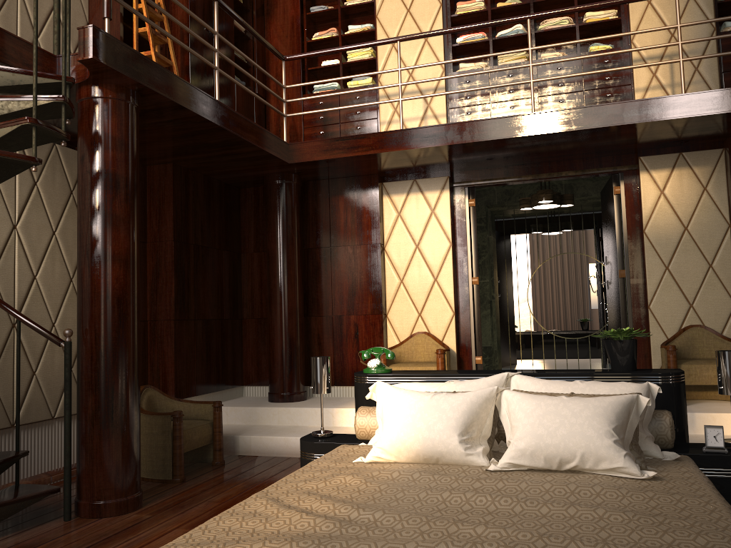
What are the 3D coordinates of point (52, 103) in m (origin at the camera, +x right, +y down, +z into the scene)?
(-1.44, -0.78, 2.91)

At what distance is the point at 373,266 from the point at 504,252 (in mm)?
2231

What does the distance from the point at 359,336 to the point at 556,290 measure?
261cm

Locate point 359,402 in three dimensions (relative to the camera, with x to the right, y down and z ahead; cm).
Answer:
(-3, 65, 323)

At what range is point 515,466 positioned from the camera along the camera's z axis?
87.7 inches

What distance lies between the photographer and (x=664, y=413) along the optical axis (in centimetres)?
262

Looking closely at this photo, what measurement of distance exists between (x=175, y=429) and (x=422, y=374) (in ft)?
5.42

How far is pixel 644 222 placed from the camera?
16.1 ft

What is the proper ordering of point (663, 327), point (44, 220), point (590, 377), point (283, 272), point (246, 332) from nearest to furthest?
point (590, 377), point (44, 220), point (663, 327), point (283, 272), point (246, 332)

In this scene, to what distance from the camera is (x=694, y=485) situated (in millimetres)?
2002

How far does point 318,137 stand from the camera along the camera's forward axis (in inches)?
231

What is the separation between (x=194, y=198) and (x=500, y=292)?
358 cm

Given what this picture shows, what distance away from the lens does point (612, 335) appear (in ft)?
9.64

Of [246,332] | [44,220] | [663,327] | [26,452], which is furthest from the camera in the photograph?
[246,332]

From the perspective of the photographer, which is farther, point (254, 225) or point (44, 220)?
point (254, 225)

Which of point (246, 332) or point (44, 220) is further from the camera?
point (246, 332)

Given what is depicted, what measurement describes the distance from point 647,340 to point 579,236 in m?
2.12

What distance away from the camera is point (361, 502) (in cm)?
193

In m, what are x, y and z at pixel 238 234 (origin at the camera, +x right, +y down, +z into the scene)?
(-1.17, -0.37, 5.83)

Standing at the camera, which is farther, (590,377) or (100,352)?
(100,352)

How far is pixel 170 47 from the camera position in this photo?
4575 millimetres

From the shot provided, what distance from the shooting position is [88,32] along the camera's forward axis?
2994 millimetres

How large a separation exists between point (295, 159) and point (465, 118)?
1537mm
